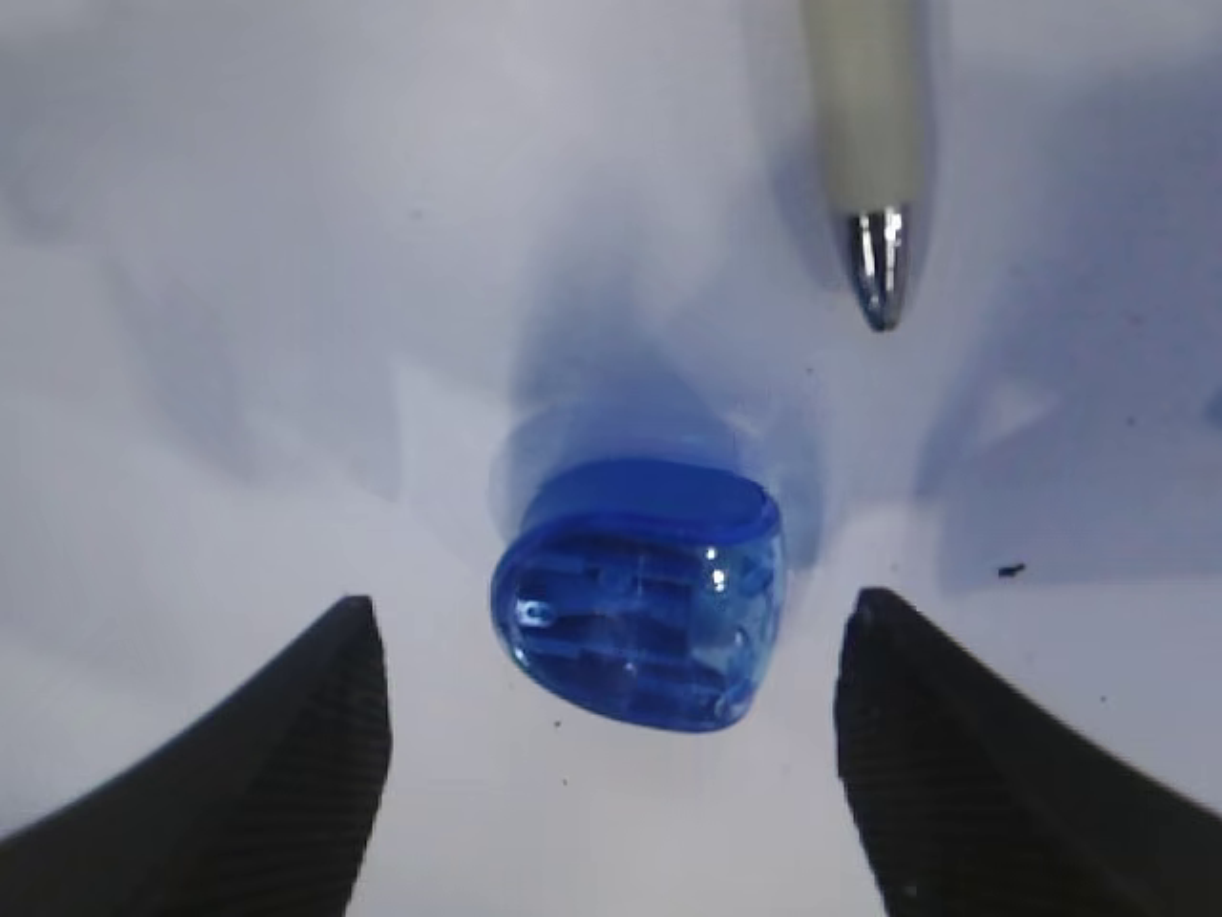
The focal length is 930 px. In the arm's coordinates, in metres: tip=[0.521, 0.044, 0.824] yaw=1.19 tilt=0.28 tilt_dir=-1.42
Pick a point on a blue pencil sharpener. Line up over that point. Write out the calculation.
Blue pencil sharpener: pixel (640, 602)
Spot straight below the gripper: (614, 590)
Error right in the image ≈ 0.004 m
Error up in the image ≈ -0.001 m
Image right, in the arm's axes = (cos(yaw), sin(yaw)) = (cos(1.19), sin(1.19)) = (0.372, 0.928)
Image up, in the arm's axes = (-sin(yaw), cos(yaw)) = (-0.928, 0.372)
Move = error right × image right + error up × image up = 0.004 × (0.372, 0.928) + (-0.001) × (-0.928, 0.372) = (0.002, 0.003) m
New position = tip + move = (0.521, 0.044) + (0.002, 0.003) = (0.523, 0.047) m
Length of the move = √(0.002² + 0.003²) = 0.004 m
Lined up before the move (within 0.02 m)? 0.004 < 0.02, so yes
